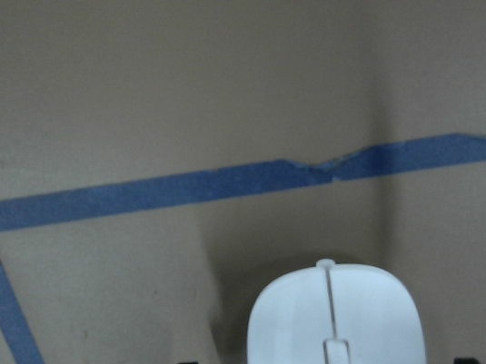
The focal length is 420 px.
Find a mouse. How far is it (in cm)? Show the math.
Location: (336, 351)
Opposite edges: (247, 347), (424, 347)
Size in pixels = 424 - 247 = 177 px
Real size ≈ 5.6 cm
Distance from the camera = focal length × real size / size in pixels = 420 × 5.6 / 177 = 13.3 cm
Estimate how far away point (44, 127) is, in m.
0.124
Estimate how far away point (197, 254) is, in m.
0.140
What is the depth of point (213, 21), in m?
0.116
